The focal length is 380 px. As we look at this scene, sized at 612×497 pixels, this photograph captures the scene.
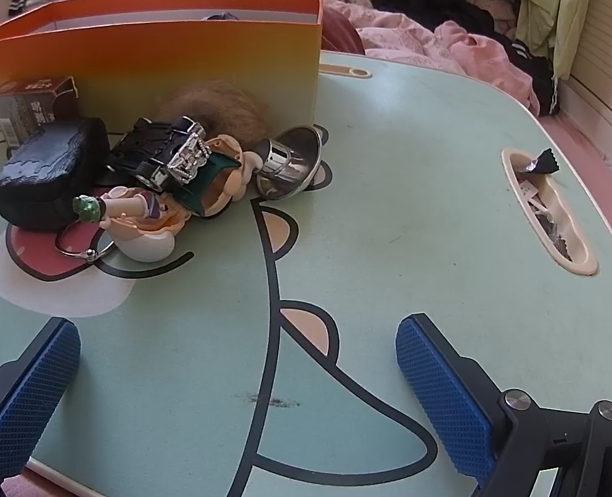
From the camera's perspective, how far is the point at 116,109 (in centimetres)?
18.9

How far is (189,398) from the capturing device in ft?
0.35

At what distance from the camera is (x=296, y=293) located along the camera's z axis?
14.1 centimetres

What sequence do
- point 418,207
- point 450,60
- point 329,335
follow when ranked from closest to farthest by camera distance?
point 329,335 < point 418,207 < point 450,60

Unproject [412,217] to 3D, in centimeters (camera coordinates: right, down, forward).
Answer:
(5.1, -1.4, 17.8)

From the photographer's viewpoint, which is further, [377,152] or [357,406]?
[377,152]

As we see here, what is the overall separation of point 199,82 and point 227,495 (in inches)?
7.00

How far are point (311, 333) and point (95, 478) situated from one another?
8.5cm

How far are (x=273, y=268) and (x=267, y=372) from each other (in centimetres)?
4.4

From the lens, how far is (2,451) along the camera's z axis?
50 millimetres

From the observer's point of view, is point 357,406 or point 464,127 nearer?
point 357,406

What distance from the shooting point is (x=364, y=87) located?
0.28m

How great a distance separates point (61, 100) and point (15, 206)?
7.3 cm

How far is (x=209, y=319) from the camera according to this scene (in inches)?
5.06

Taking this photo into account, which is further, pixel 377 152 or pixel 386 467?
pixel 377 152

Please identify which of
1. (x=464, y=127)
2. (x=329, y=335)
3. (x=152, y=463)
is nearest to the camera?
(x=152, y=463)

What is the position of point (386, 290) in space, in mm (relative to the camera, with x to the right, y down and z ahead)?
(32, 17, 147)

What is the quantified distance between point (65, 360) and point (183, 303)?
1.92 inches

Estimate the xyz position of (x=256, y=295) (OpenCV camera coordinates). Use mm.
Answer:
(-18, 17, 138)

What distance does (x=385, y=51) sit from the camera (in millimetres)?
520

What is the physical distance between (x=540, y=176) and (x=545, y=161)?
0.037 feet

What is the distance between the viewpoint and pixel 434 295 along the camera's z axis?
147 mm

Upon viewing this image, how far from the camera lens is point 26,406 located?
6.5 centimetres
